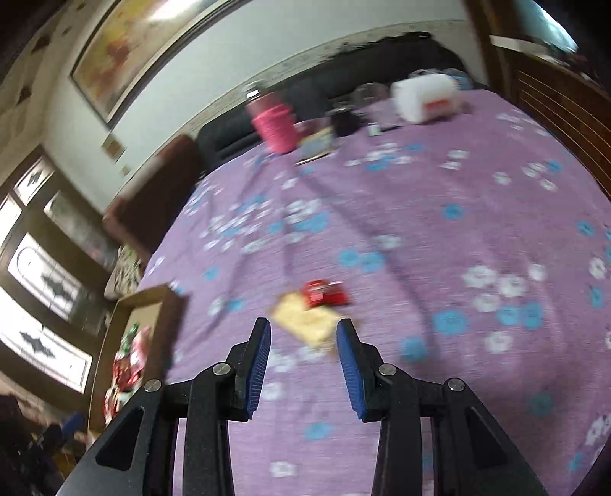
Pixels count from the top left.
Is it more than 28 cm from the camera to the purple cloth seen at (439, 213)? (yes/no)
No
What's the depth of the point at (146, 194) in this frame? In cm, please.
122.1 cm
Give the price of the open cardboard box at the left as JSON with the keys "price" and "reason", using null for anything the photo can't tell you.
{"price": null, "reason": "The photo doesn't show what the box cost."}
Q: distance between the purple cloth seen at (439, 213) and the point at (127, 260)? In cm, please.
254.2 cm
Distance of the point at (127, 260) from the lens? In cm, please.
189.1 cm
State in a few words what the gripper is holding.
Nothing; its jaws are open.
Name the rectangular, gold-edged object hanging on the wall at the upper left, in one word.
Painting
